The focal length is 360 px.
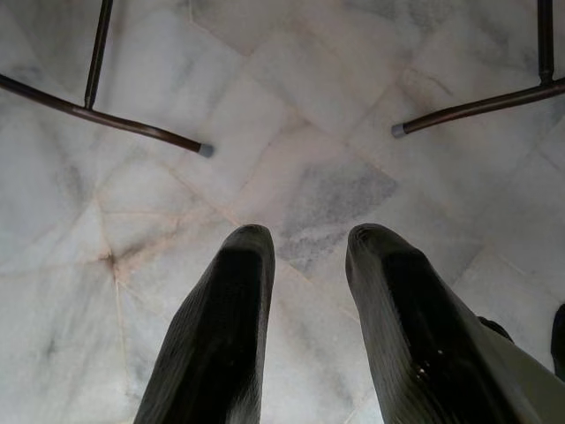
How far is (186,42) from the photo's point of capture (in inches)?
32.84

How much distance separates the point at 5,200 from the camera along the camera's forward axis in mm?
841

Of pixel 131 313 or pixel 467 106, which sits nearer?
pixel 467 106

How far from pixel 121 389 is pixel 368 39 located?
2.945ft

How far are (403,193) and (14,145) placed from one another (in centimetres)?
91.1

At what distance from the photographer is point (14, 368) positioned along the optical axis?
0.759 m

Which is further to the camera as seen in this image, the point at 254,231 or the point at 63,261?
the point at 63,261

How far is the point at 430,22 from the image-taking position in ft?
2.530

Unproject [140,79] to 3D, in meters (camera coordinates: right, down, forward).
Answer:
(-0.340, -0.311, 0.834)

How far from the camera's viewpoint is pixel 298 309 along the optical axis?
67.8 centimetres

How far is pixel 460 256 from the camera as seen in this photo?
2.146 ft

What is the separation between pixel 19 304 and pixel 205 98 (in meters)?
0.614

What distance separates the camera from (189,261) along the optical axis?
73.0cm

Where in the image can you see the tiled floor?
(308, 116)

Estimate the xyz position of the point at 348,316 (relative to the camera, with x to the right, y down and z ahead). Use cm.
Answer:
(11.7, 19.6, 66.2)

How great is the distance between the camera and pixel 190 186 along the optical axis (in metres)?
0.758

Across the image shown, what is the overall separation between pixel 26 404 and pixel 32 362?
8.1 centimetres

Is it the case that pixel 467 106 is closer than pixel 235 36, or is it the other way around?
pixel 467 106
